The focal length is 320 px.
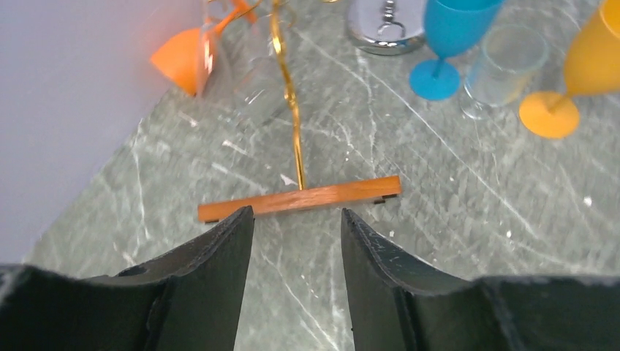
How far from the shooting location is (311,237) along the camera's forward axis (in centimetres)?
42.5

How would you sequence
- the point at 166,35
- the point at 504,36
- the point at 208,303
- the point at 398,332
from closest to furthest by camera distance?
the point at 398,332 → the point at 208,303 → the point at 504,36 → the point at 166,35

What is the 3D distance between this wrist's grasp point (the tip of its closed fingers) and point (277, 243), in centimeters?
29.1

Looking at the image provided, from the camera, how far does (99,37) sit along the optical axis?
43.1cm

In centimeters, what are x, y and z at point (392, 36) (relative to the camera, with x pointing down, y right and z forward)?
(-22.7, 13.4, 50.4)

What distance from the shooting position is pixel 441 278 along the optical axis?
7.0 centimetres

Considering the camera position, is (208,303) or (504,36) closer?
(208,303)

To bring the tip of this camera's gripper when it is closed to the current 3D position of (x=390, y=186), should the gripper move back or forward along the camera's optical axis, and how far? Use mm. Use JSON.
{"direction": "forward", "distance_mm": 159}

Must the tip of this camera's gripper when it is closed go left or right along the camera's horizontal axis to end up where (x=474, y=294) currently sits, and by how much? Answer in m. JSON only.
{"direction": "right", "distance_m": 0.024}

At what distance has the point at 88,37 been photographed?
1.378ft

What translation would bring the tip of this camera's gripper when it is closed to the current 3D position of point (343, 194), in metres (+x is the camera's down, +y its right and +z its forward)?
(-0.001, 0.040, 0.166)

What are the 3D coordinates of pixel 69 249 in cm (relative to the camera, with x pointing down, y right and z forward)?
(10.9, -36.3, 47.3)

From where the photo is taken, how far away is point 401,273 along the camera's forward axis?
0.246ft

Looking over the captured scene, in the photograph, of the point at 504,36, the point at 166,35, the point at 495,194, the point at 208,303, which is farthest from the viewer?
the point at 166,35

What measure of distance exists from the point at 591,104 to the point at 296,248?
453 millimetres

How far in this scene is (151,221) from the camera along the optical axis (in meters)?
0.469

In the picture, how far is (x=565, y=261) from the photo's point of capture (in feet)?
1.211

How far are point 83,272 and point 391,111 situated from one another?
0.513 metres

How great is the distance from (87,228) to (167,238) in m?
0.139

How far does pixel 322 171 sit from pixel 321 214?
6.4cm

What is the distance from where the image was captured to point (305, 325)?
0.387 meters

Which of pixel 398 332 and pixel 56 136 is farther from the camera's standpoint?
pixel 56 136

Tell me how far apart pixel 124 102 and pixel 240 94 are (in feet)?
0.604

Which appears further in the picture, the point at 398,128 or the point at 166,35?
the point at 166,35

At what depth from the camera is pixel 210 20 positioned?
1.819 feet

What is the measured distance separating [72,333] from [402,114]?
18.75 inches

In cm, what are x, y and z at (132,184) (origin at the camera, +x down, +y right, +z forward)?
(1.1, -28.0, 49.7)
